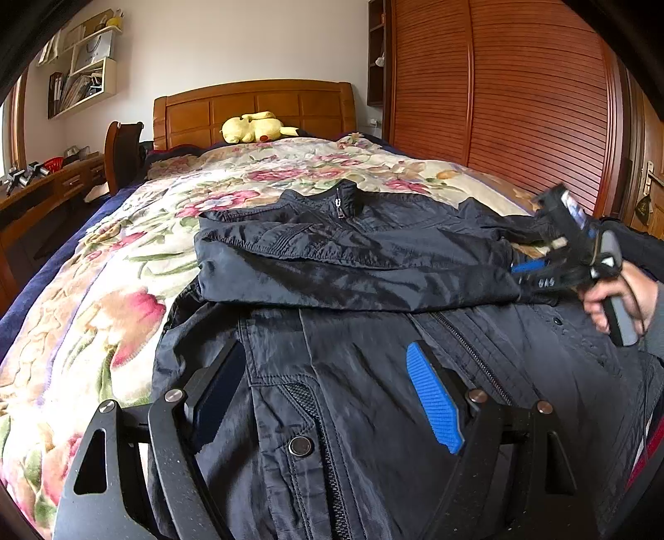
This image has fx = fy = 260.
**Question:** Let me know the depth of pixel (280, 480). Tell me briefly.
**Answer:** Looking through the camera, pixel (280, 480) is about 10.8cm away.

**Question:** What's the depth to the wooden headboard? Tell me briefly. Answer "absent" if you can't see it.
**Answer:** The wooden headboard sits 135.8cm from the camera.

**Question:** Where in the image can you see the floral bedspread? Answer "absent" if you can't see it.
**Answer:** (124, 258)

